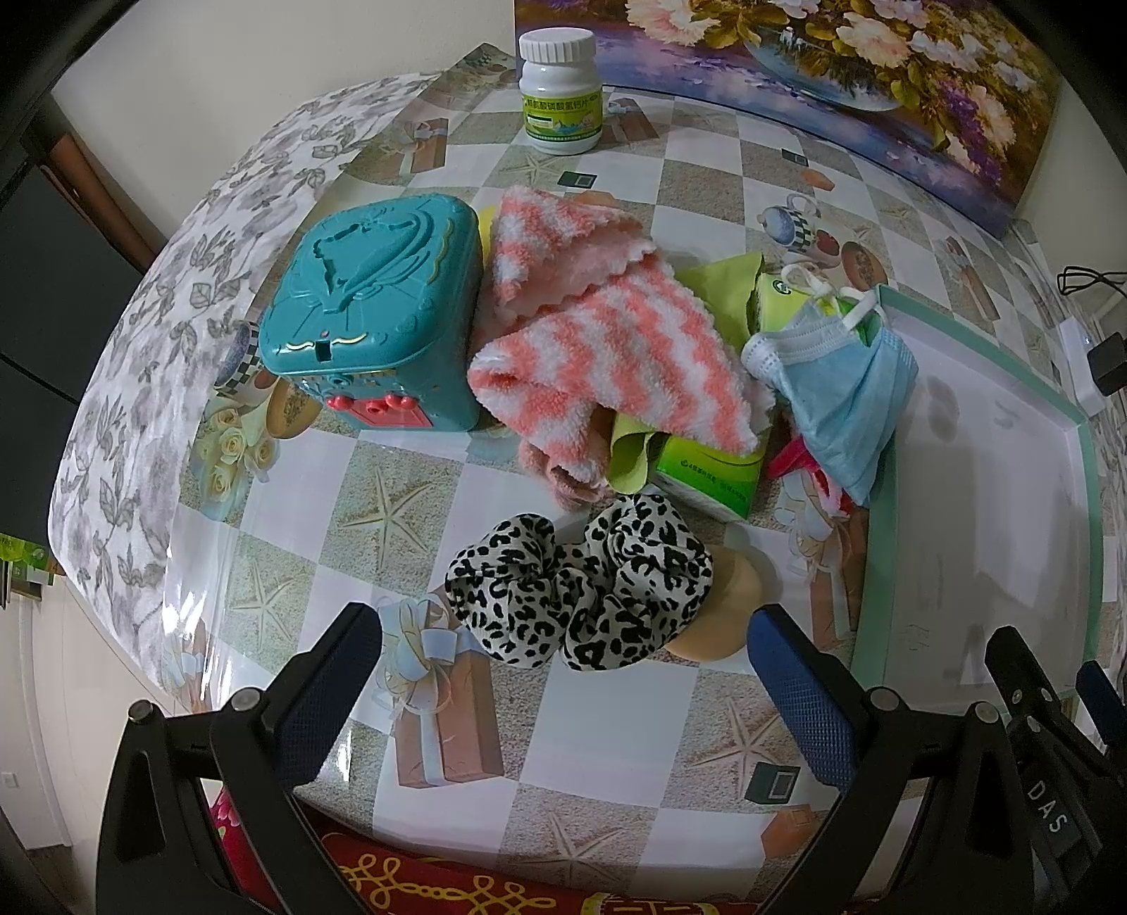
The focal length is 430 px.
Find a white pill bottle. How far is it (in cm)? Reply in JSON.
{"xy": [549, 122], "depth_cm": 22.9}
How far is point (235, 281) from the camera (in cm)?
25.1
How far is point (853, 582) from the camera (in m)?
0.174
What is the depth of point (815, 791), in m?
0.141
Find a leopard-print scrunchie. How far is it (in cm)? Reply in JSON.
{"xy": [608, 598], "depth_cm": 14.8}
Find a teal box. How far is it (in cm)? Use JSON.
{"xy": [365, 322], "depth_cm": 12.1}
